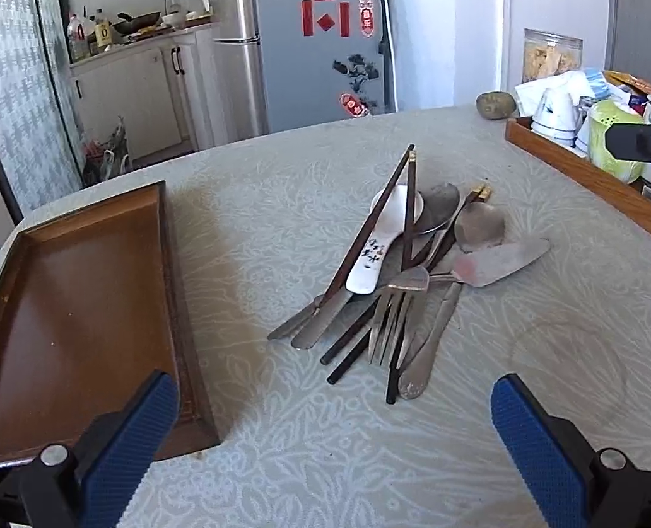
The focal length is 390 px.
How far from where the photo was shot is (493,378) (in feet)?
0.616

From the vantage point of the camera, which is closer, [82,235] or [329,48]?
[82,235]

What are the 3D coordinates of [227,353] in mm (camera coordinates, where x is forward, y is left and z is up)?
(218, 58, -53)

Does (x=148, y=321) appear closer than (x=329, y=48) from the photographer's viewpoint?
Yes

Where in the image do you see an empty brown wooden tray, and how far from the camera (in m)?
[83, 326], 0.229 m

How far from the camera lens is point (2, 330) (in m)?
0.226

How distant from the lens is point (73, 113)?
5.240ft

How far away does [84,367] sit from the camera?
7.93 inches

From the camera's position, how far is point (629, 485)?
0.162 feet

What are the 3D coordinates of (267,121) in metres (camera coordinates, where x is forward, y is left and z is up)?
(0.954, 0.152, 0.369)

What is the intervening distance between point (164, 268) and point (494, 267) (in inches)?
8.77

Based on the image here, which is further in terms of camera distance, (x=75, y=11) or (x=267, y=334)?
(x=75, y=11)

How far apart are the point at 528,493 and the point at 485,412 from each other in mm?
49

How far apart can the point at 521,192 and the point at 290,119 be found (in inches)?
29.76

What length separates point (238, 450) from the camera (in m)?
0.169

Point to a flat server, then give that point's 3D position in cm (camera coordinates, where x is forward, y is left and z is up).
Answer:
(506, 260), at (25.2, -12.7, 0.2)

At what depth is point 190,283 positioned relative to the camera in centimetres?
27.2

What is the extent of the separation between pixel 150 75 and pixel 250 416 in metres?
2.162

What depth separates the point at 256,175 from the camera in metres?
0.411

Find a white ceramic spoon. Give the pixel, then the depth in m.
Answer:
(386,244), 0.252 m
